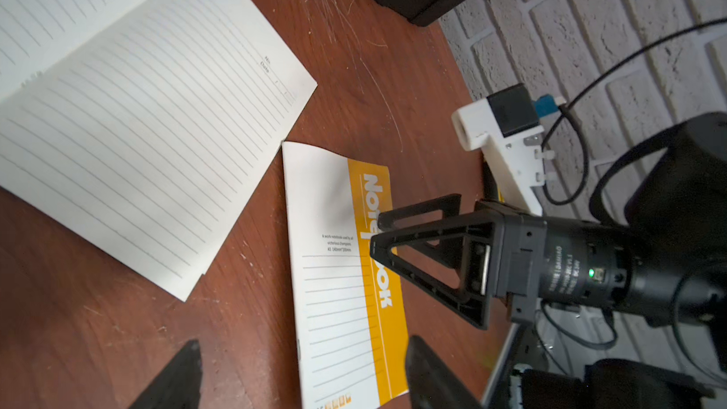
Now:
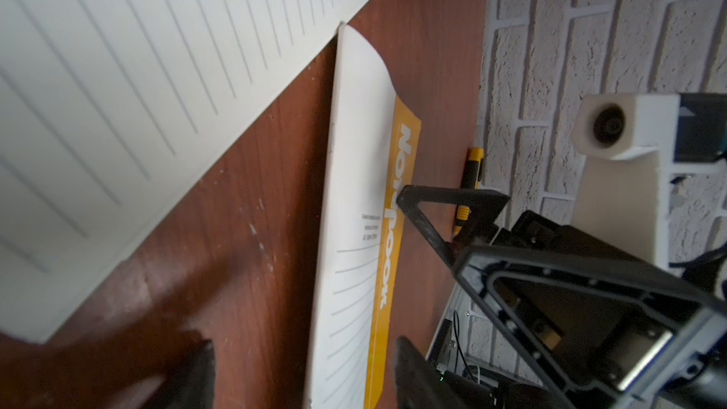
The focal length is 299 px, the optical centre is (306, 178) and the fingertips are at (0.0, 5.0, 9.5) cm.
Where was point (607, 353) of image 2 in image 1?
[477, 275]
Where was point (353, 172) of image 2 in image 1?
[307, 213]
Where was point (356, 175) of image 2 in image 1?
[310, 214]
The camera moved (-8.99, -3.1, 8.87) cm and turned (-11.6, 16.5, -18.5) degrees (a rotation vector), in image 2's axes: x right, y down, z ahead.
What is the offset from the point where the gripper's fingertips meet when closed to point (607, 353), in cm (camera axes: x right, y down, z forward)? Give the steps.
In image 1: (477, 275)
Lens distortion: small
Corrected for the turn = (477, 275) rotated by (11.6, -16.5, 18.5) degrees = (348, 235)
Parallax in x = 348 − 607 = -259 px
Pixels from centre = 348 − 306 = 42 px
Depth = (focal length × move right − pixels from centre × move ahead) / parallax = (299 × (-8.99) − 42 × 8.87) / (-259) = (-2688.01 − 372.54) / (-259) = -3060.55 / (-259) = 11.8 cm
Right of the camera ≈ 12.0 cm
Down from the camera ≈ 6.5 cm
From the fingertips = (right, down, depth) − fingertips = (12.0, 6.5, 11.8) − (0.0, 5.0, 9.5) = (12.0, 1.5, 2.3) cm
Between the fingers? no
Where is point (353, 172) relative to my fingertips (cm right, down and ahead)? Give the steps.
In image 1: (307, 213)
Lens distortion: small
Corrected for the turn = (307, 213) rotated by (11.6, -16.5, 18.5) degrees = (218, 137)
Parallax in x = 218 − 353 = -135 px
Pixels from centre = 218 − 306 = -88 px
Depth = (focal length × move right − pixels from centre × move ahead) / parallax = (299 × (-8.99) − (-88) × 8.87) / (-135) = (-2688.01 − (-780.56)) / (-135) = -1907.45 / (-135) = 14.1 cm
Right of the camera = (x − centre x) × depth / focal length = (353 − 306) × 14.1 / 299 = 2.2 cm
Down from the camera = (y − centre y) × depth / focal length = (172 − 178) × 14.1 / 299 = -0.3 cm
From the fingertips = (right, down, depth) − fingertips = (2.2, -0.3, 14.1) − (0.0, 5.0, 9.5) = (2.2, -5.3, 4.6) cm
Between the fingers? no
